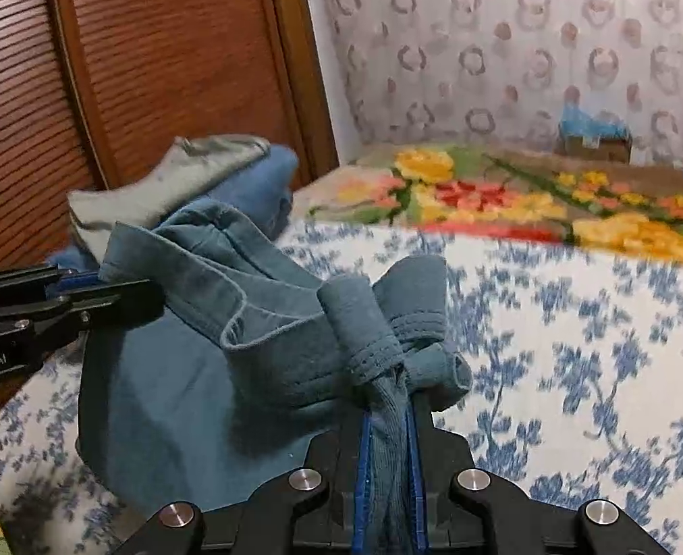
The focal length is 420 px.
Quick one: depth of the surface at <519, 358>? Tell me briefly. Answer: Roughly 0.309 meters.
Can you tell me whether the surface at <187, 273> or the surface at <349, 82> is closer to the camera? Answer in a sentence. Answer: The surface at <187, 273> is closer to the camera.
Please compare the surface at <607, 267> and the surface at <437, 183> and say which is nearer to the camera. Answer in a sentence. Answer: The surface at <607, 267> is the nearer one.
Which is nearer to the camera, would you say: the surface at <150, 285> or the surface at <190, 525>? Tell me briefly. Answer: The surface at <190, 525>, by the look of it.
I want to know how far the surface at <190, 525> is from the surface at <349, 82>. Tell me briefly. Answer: Looks like 2.486 meters.
